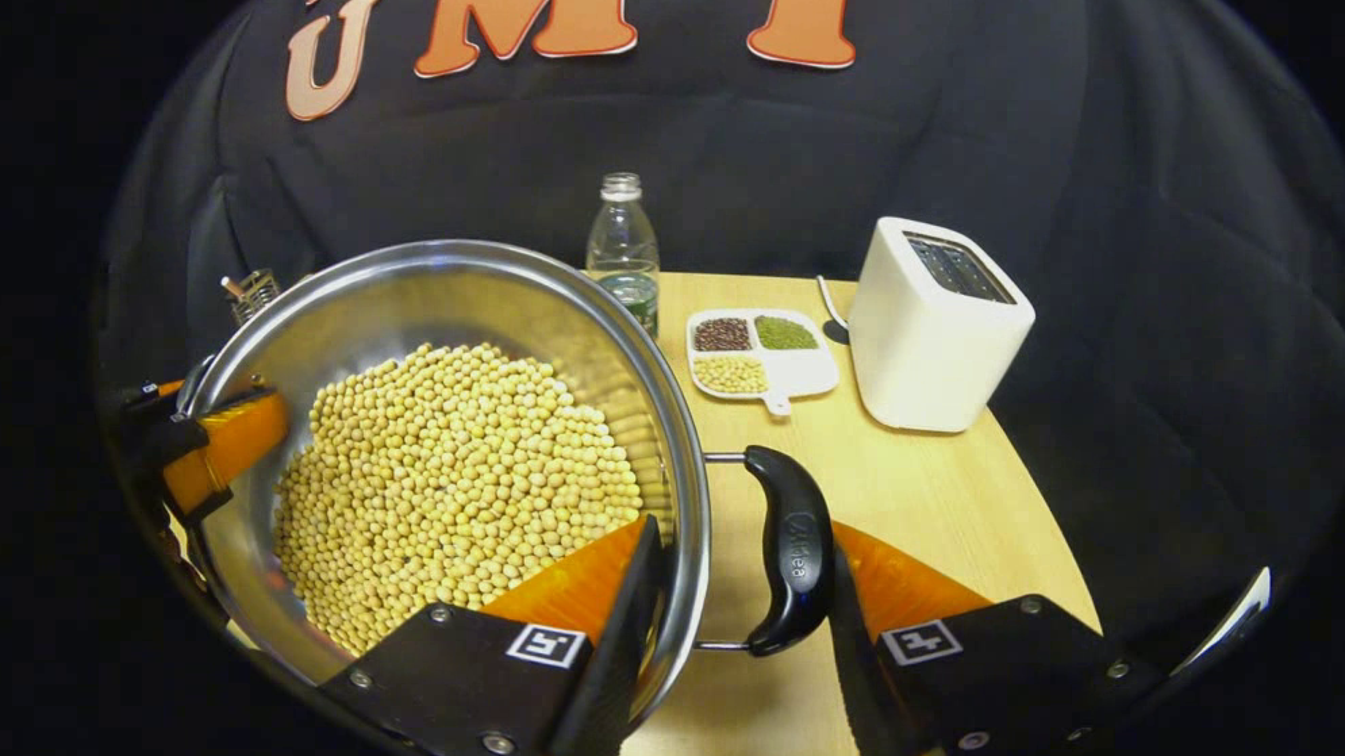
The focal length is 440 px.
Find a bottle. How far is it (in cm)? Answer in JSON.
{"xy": [621, 237], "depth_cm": 31.9}
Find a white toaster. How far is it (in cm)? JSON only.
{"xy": [938, 322], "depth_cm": 31.5}
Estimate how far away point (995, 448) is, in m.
0.370
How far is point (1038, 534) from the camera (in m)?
0.272
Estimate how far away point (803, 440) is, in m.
0.370
